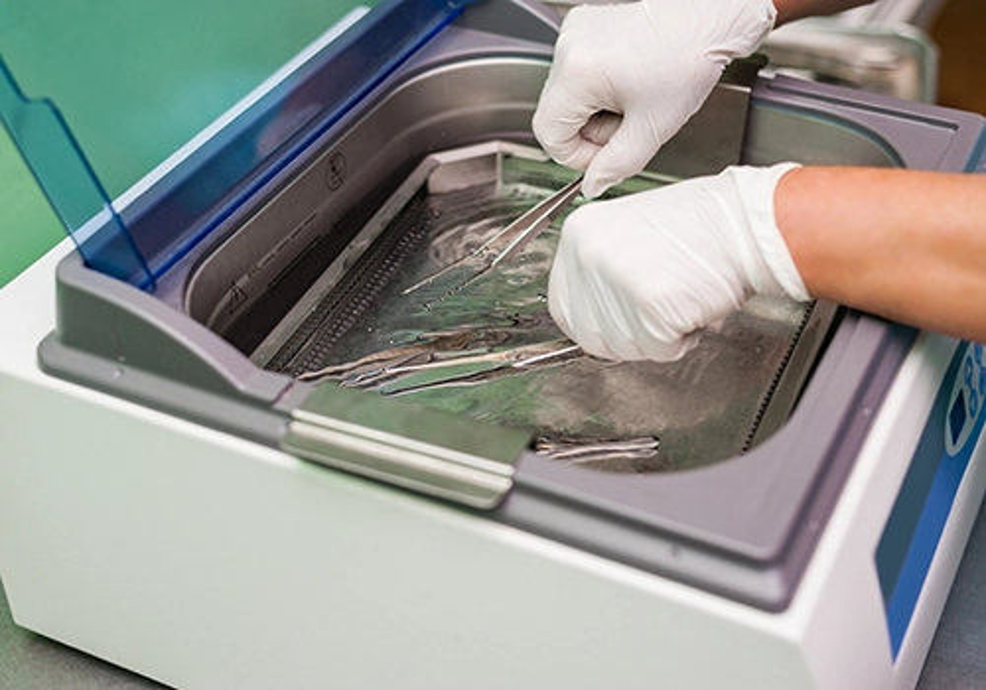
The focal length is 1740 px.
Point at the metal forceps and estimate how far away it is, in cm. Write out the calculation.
Pixel: (511, 235)
Edge pixels: (403, 292), (580, 190)
Apparent size = √((580 - 403)² + (292 - 190)²) = 204 px
Real size ≈ 11.4 cm
Distance from the camera = focal length × real size / apparent size = 1740 × 11.4 / 204 = 97.2 cm
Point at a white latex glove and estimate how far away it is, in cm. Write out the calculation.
Pixel: (669, 263)
Edge pixels: (551, 312), (774, 219)
Apparent size = √((774 - 551)² + (312 - 219)²) = 242 px
Real size ≈ 11.0 cm
Distance from the camera = focal length × real size / apparent size = 1740 × 11.0 / 242 = 79.1 cm
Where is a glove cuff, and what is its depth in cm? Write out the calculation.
Pixel: (768, 231)
Edge pixels: (752, 168), (791, 298)
Apparent size = √((791 - 752)² + (298 - 168)²) = 136 px
Real size ≈ 6.1 cm
Distance from the camera = focal length × real size / apparent size = 1740 × 6.1 / 136 = 78.0 cm
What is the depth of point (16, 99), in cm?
77.0
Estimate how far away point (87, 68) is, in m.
0.817
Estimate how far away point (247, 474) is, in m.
0.779
